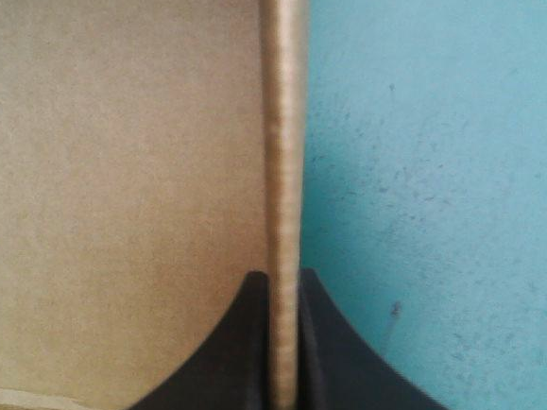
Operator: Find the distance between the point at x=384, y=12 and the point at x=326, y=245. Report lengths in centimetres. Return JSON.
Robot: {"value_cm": 16.4}
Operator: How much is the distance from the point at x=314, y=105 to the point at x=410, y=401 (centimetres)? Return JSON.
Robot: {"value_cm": 27.2}
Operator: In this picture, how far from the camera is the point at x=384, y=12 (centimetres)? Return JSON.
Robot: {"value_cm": 31.6}
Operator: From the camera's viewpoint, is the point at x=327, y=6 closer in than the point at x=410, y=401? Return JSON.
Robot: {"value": false}
